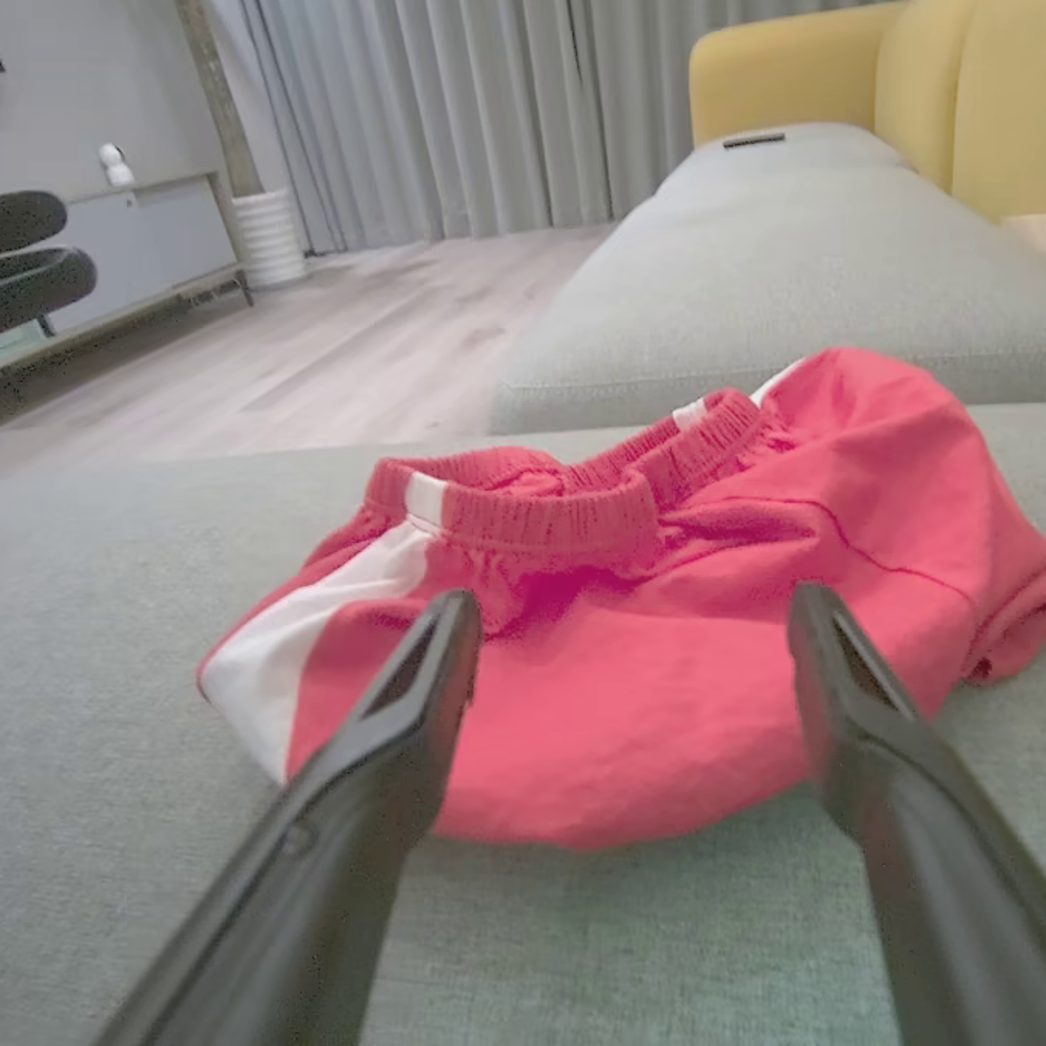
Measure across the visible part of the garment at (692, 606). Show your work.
Actual size ≈ 22.4 cm
Endpoints: (228, 722), (1031, 523)
Apparent size = √((1031 - 228)² + (722 - 523)²) = 827 px
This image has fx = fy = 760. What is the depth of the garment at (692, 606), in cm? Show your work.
Depth = focal length · actual size / apparent size = 760 · 22.4 / 827 = 20.6 cm
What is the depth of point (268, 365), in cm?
219.2
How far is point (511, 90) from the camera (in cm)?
350.3
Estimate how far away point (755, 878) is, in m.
0.179
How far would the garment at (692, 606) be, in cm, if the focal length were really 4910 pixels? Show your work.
Depth = focal length · actual size / apparent size = 4910 · 22.4 / 827 = 133.0 cm
